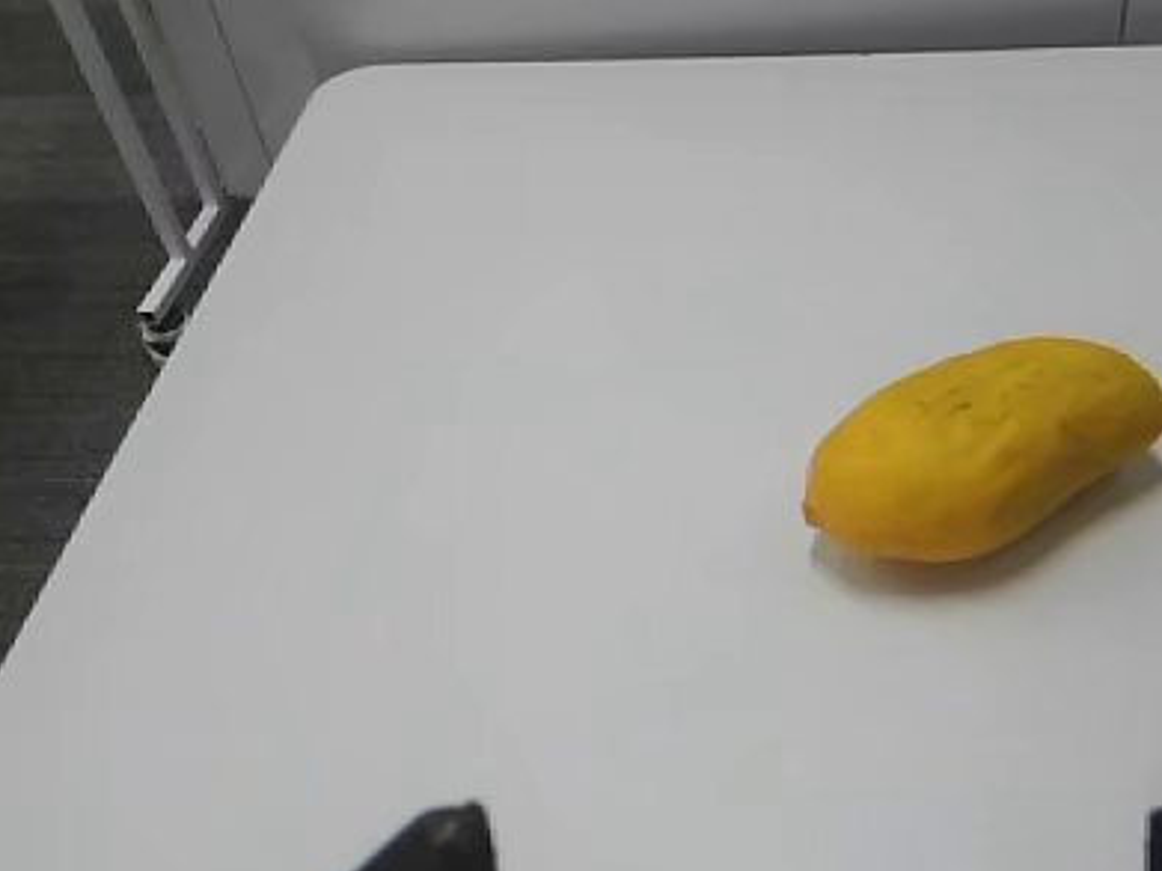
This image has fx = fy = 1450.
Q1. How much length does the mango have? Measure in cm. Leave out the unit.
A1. 11.9

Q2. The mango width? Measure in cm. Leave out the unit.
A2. 6.2

